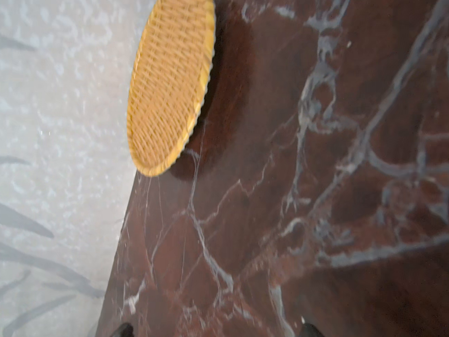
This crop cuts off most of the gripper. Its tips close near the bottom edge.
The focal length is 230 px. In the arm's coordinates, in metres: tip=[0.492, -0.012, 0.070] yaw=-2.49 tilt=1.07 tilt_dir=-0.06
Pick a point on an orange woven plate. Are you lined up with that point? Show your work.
Orange woven plate: pixel (174, 52)
Spot straight below the gripper: (294, 308)
Error right in the image: about -0.112 m
Error up in the image: about 0.210 m
Image right, in the arm's axes = (cos(yaw), sin(yaw)) = (cos(-2.49), sin(-2.49)) = (-0.795, -0.606)
Image up, in the arm's axes = (-sin(yaw), cos(yaw)) = (0.606, -0.795)
Move = error right * image right + error up * image up = -0.112 * (-0.795, -0.606) + 0.210 * (0.606, -0.795) = (0.216, -0.099) m
New position = tip + move = (0.492, -0.012) + (0.216, -0.099) = (0.708, -0.111) m
Length of the move = sqrt(0.216^2 + (-0.099)^2) = 0.238 m
Lined up (within 0.02 m)? 0.238 >= 0.02, so no
